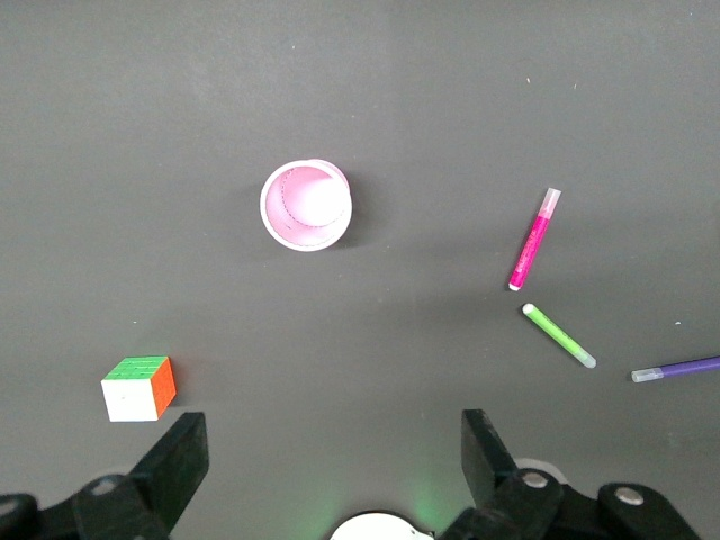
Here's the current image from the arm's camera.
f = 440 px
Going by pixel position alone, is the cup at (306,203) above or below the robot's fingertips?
The cup at (306,203) appears above the robot's fingertips in the shot.
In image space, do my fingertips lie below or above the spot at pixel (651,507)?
In the picture, the fingertips are above the spot at pixel (651,507).
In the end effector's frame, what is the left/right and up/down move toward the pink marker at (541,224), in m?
It's 0.23 m right and 0.09 m up.
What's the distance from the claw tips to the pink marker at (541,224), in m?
0.45 m away.
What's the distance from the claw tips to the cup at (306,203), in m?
0.39 m away.
